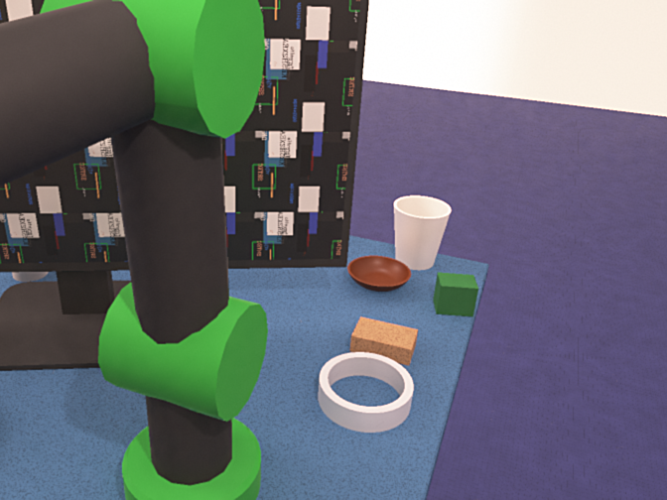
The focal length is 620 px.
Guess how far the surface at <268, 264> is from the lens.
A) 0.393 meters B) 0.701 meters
B
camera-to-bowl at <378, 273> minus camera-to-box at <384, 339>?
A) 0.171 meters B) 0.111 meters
A
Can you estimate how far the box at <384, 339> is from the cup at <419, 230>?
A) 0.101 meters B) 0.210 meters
B
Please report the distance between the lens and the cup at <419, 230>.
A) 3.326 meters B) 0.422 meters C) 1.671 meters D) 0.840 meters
D
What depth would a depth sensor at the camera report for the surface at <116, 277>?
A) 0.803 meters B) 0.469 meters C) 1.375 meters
A
